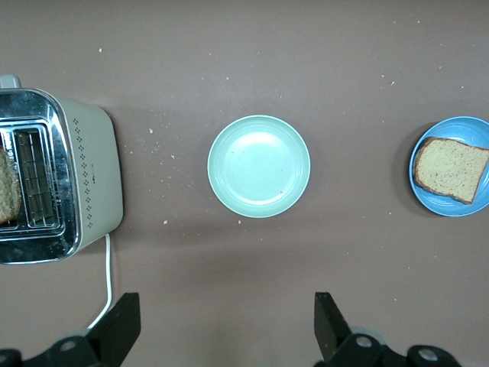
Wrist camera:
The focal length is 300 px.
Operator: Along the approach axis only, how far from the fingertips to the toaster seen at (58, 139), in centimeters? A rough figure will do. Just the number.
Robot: 25
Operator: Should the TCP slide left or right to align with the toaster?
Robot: left
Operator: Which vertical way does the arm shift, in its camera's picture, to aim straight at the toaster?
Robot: up
